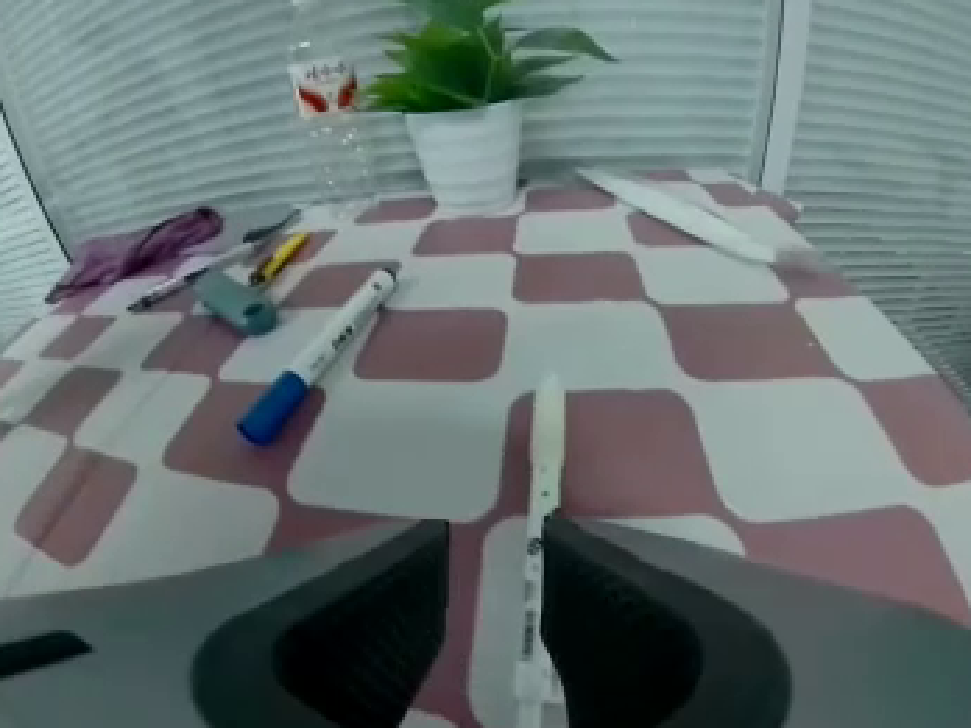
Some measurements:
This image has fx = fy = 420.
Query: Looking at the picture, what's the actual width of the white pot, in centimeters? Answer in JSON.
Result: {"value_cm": 8.6}
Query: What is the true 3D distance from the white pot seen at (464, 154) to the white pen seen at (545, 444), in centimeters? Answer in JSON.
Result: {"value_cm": 26.3}
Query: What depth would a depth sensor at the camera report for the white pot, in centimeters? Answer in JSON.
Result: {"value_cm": 34.2}
